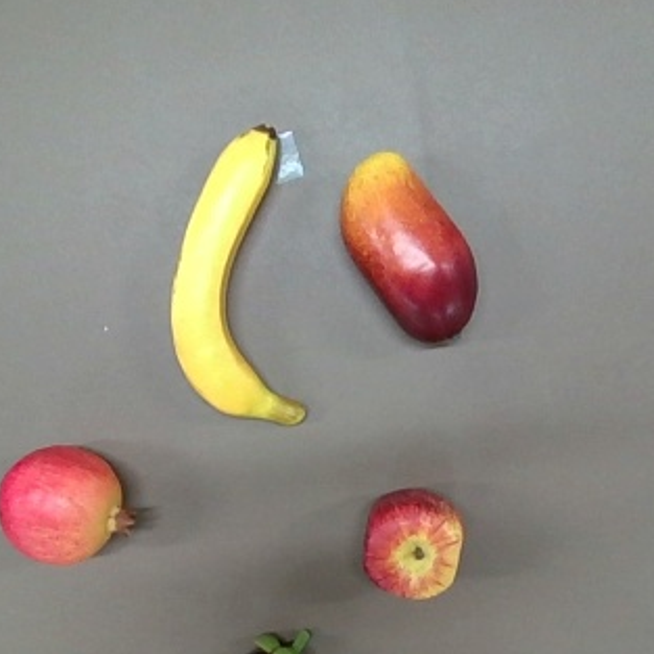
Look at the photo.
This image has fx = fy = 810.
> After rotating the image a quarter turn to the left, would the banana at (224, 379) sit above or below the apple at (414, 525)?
Below
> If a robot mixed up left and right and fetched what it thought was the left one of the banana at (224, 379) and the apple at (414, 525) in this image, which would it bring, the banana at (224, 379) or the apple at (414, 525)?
The apple
